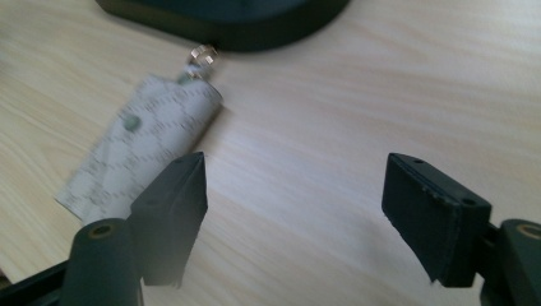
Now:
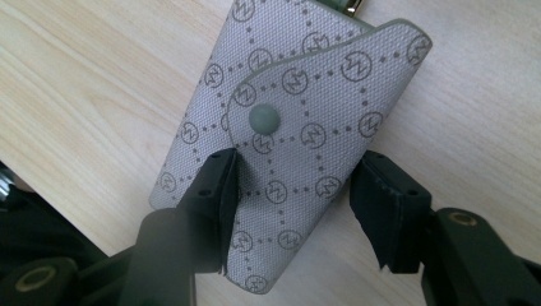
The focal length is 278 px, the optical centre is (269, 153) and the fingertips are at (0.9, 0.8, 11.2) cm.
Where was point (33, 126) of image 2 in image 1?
out of view
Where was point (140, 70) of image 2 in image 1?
[84, 131]
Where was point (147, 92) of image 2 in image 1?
[84, 141]
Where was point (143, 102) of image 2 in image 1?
[80, 147]
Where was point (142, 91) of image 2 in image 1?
[81, 141]
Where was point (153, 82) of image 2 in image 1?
[89, 135]
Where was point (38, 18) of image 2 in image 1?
[31, 113]
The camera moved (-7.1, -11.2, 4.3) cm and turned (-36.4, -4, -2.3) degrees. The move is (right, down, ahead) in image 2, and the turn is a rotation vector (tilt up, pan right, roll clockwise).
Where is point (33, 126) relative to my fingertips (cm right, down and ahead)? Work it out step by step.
Match in image 1: out of view, so can't triangulate
Estimated depth ≈ 15.4 cm
Right of the camera = (x − centre x) × depth / focal length = (33 − 269) × 15.4 / 278 = -13.1 cm
Down from the camera = (y − centre y) × depth / focal length = (126 − 153) × 15.4 / 278 = -1.5 cm
From the fingertips = (right, down, depth) − fingertips = (-13.1, -1.5, 15.4) − (0.9, 0.8, 11.2) = (-14.0, -2.3, 4.2) cm
Between the fingers? no
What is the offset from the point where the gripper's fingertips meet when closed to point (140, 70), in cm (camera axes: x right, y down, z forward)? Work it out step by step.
Match in image 1: (84, 131)
Lens distortion: small
Corrected for the turn = (84, 131) rotated by (36.4, 4, 2.3) degrees = (63, -91)
Parallax in y = -91 − 70 = -161 px
Pixels from centre = -91 − 153 = -244 px
Depth = (focal length × move down − pixels from centre × move ahead) / parallax = (278 × (-11.2) − (-244) × 4.3) / (-161) = (-3113.6 − (-1049.2)) / (-161) = -2064.4 / (-161) = 12.8 cm
Right of the camera = (x − centre x) × depth / focal length = (140 − 269) × 12.8 / 278 = -5.9 cm
Down from the camera = (y − centre y) × depth / focal length = (70 − 153) × 12.8 / 278 = -3.8 cm
From the fingertips = (right, down, depth) − fingertips = (-5.9, -3.8, 12.8) − (0.9, 0.8, 11.2) = (-6.8, -4.6, 1.6) cm
Between the fingers? no
